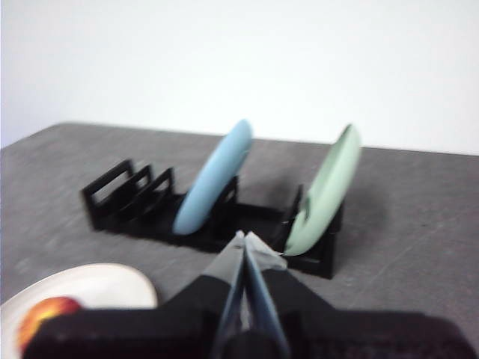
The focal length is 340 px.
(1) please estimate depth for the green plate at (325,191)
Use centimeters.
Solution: 38.2 cm
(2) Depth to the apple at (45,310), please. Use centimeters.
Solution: 35.1 cm
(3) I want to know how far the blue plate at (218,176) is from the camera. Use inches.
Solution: 16.5 in
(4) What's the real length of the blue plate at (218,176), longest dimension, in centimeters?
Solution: 18.5 cm
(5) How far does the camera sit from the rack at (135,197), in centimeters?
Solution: 51.7 cm
